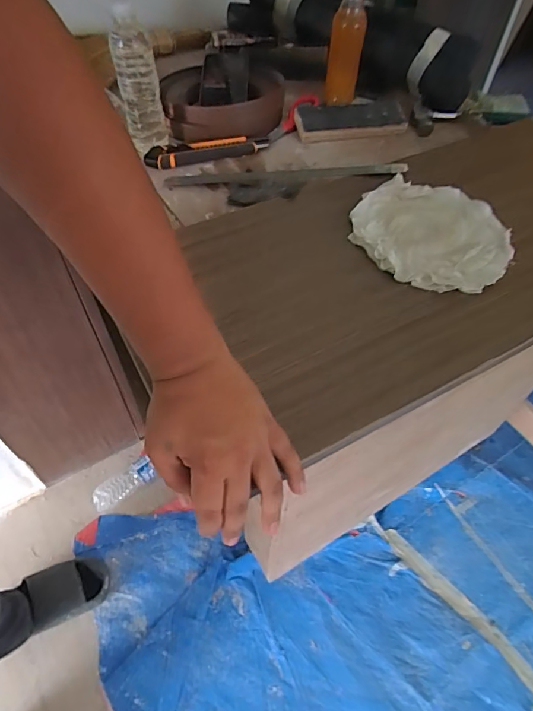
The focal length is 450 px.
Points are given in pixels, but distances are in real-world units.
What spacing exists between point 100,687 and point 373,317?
36.11 inches

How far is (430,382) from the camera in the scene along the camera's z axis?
41.9 cm

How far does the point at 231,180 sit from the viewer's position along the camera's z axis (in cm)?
63.4

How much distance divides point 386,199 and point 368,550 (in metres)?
0.815

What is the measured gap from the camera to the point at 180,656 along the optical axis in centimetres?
92.0

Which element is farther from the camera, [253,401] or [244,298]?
[244,298]

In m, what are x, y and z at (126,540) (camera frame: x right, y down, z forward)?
(-0.328, 0.432, 1.050)

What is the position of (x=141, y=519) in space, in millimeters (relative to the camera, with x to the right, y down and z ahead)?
(-300, 394, 1078)

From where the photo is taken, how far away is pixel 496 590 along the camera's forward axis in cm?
100.9

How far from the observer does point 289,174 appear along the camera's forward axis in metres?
0.625

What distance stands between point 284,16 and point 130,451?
1.026 meters

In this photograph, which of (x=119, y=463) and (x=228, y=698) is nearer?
(x=228, y=698)

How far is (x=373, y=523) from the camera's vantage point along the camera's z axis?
1.075 metres

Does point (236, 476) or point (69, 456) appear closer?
point (236, 476)

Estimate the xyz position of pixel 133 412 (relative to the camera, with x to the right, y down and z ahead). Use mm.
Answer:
(-341, 147, 1150)

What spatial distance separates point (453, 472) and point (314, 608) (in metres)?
0.484

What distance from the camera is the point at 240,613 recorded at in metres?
0.968

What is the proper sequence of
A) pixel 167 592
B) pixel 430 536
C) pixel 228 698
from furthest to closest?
pixel 430 536, pixel 167 592, pixel 228 698

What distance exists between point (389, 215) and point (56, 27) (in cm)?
40.6

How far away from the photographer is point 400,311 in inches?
18.68

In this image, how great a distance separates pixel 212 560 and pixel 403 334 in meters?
0.791

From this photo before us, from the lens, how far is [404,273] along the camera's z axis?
49.6cm

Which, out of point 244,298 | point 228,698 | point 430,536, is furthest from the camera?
point 430,536
